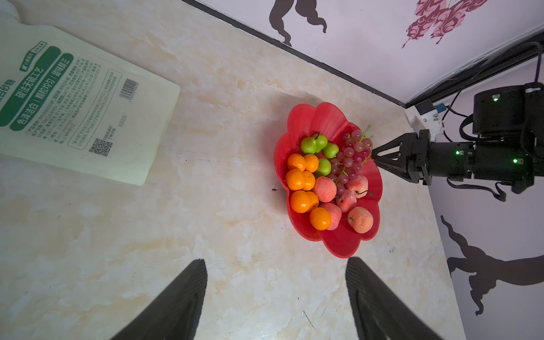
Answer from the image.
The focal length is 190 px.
Q: Tell me how to nudge the arm so it's aiming right at the green label at (53, 76). Answer in cm. Just the number. Positive means right and down.
A: (-23.0, -7.4)
Q: What lateral offset separates the red fruit bowl at (308, 121) from the gripper's fingertips, in cm? Just the number. Positive means right.
A: 6.8
Q: Right or left: which way to slide the gripper toward the orange at (320, 216)?
A: right
Q: how far is the green label at (53, 76) in front of gripper along the direction its pointing
Answer in cm. Just the number.
A: 15.7
Q: Project the fingertip-to-red fruit bowl at (308, 121) vector onto the approach axis: how long is it, in cm? Just the number.
A: 28.8
